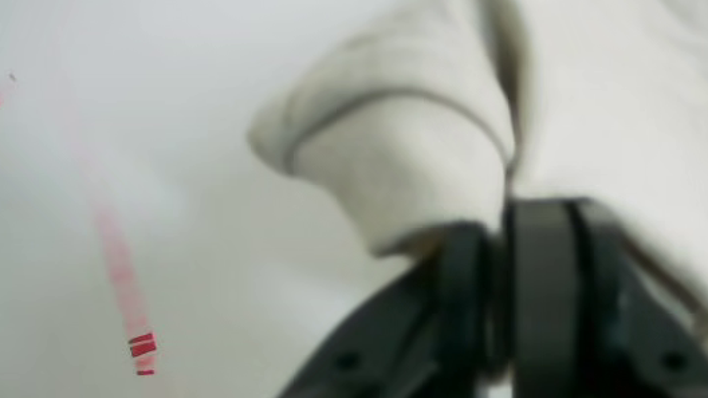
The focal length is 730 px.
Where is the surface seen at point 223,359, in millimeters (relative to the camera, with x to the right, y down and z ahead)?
(-43, 56, 264)

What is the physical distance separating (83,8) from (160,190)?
85 millimetres

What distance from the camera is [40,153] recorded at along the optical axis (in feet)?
1.04

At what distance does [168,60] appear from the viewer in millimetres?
302

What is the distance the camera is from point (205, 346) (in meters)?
0.27

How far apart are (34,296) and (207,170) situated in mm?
82

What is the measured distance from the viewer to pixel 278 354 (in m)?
0.26

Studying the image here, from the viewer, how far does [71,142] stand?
0.31 metres

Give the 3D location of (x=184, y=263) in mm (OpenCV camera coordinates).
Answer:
(-58, 24, 279)

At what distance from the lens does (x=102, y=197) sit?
299mm

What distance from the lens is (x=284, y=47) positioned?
28.3 cm

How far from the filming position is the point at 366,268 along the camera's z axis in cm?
25.0

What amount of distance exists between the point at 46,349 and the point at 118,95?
98 mm

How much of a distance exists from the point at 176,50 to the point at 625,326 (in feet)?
0.81

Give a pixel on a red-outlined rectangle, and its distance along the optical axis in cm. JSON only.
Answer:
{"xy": [19, 314], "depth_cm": 30.2}
